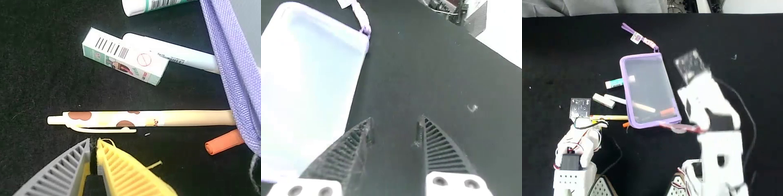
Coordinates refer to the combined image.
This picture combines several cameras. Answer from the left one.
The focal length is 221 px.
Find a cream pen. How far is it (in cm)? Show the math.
Position in the image: (146, 117)
Endpoints: (47, 122), (234, 120)
Span in pixels = sqrt((234 - 47)**2 + (122 - 120)**2) = 187 px
Real span ~ 13.3 cm
Depth = focal length * real span / span in pixels = 221 * 13.3 / 187 = 15.7 cm
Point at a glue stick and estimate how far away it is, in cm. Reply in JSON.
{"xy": [156, 1], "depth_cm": 18.1}
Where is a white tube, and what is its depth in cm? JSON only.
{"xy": [175, 53], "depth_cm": 16.9}
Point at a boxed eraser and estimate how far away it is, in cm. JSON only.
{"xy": [124, 56], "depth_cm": 16.1}
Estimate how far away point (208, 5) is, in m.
0.174
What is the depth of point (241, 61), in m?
0.148
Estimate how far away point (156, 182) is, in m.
0.094
